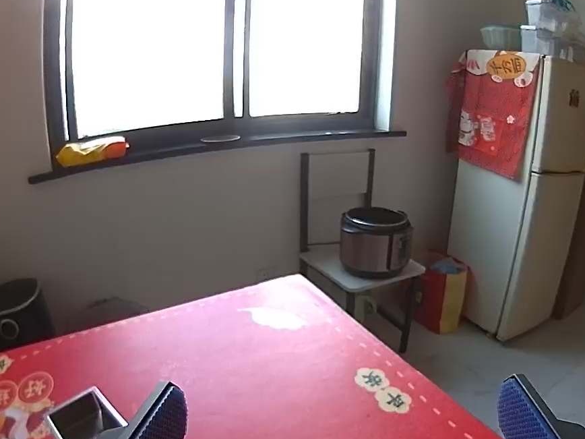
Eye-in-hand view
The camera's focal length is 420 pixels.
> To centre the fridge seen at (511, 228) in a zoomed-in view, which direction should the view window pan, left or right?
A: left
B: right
B
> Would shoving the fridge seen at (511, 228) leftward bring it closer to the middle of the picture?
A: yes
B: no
A
